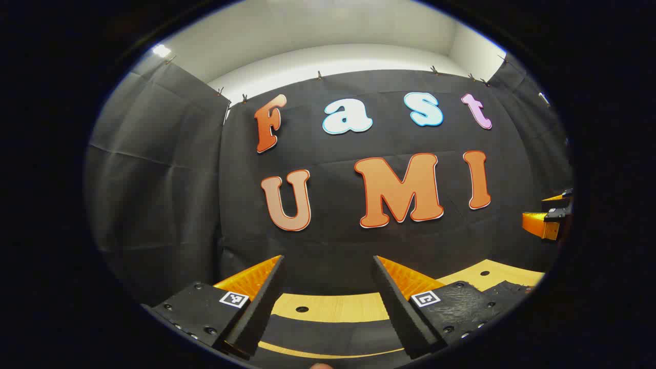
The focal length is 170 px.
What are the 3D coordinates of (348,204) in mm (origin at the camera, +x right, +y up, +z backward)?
(87, -74, -636)

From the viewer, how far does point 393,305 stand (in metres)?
0.07

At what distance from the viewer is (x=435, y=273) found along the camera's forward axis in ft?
1.69

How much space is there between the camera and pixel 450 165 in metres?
0.50

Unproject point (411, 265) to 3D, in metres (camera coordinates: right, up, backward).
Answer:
(0.359, -0.373, -0.556)

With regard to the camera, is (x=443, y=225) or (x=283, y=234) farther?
(x=283, y=234)

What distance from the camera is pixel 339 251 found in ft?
2.10

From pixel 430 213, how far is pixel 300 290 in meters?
0.75

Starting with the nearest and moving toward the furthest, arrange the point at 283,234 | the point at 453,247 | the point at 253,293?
the point at 253,293 < the point at 453,247 < the point at 283,234

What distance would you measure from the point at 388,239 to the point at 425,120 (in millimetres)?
568

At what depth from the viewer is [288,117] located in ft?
2.40

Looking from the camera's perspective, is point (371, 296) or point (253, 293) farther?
point (371, 296)

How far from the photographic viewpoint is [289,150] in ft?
2.37

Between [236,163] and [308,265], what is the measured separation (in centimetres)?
71.9

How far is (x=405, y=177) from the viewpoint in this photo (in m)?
0.56

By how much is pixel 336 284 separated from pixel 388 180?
1.893ft

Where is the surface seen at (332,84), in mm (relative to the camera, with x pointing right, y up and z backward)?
(28, 587, -669)

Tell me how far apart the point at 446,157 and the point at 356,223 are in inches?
18.58

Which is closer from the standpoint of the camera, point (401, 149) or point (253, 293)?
point (253, 293)

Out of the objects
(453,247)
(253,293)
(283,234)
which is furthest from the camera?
(283,234)

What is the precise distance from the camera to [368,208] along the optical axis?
0.61m

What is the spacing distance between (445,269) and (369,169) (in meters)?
0.62

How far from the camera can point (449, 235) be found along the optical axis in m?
0.50
